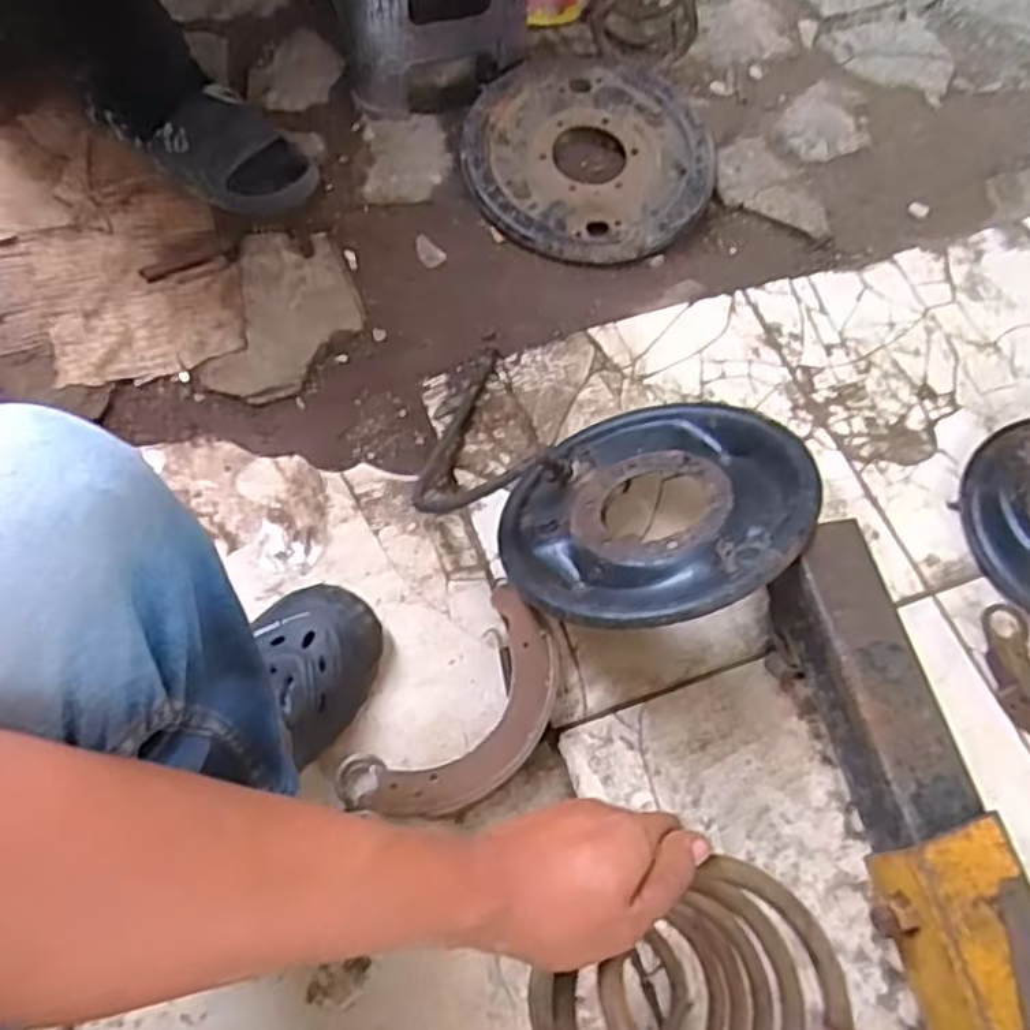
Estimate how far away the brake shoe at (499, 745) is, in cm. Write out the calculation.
Opposite edges: (529, 606), (351, 810)
Actual span parallel to the image plane ~ 23.4 cm
Apparent span = sqrt((529 - 351)**2 + (810 - 606)**2) = 271 px
Focal length ~ 820 px
Distance from the camera = focal length * actual span / apparent span = 820 * 23.4 / 271 = 70.8 cm
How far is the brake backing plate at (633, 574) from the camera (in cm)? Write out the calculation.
Opposite edges: (501, 564), (814, 459)
Actual span parallel to the image plane ~ 28.9 cm
Apparent span = sqrt((814 - 501)**2 + (564 - 459)**2) = 330 px
Distance from the camera = focal length * actual span / apparent span = 820 * 28.9 / 330 = 71.8 cm
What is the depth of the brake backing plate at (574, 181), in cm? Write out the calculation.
Opposite edges: (459, 162), (715, 162)
Actual span parallel to the image plane ~ 31.7 cm
Apparent span = 715 - 459 = 256 px
Distance from the camera = focal length * actual span / apparent span = 820 * 31.7 / 256 = 101.5 cm
